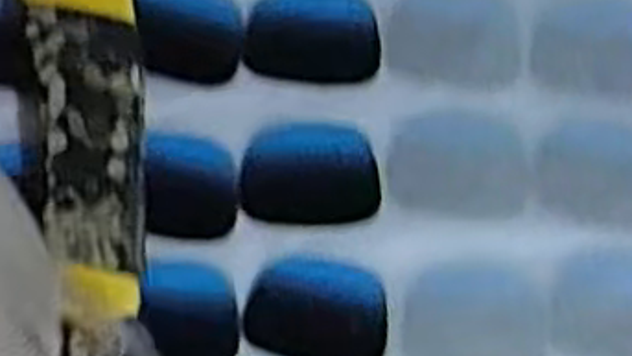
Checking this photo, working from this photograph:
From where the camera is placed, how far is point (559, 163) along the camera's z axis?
1.484 feet

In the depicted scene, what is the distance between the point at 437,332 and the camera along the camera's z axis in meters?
0.431

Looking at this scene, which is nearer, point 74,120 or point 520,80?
point 74,120

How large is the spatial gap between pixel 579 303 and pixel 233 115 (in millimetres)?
137

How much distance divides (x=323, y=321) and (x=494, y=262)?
0.064 metres

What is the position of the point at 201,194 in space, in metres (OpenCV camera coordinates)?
(-0.040, 0.006, 0.432)

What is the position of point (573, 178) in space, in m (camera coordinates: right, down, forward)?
(0.091, 0.000, 0.451)

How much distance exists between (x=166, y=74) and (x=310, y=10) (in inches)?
2.29

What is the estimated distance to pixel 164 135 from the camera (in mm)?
433

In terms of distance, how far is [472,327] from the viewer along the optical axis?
43.4 cm

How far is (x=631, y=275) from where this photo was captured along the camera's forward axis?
44.3cm

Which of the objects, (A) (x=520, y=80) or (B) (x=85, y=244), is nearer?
(B) (x=85, y=244)

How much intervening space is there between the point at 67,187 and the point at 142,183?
1.05 inches

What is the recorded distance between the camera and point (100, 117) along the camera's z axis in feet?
1.362

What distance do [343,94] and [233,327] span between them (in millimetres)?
92

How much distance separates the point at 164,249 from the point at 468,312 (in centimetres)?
10.7

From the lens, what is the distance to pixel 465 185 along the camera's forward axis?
1.462 feet

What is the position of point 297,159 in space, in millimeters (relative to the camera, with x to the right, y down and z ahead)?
(-7, -7, 438)

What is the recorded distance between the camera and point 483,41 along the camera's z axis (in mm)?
456

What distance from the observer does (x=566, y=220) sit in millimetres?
447
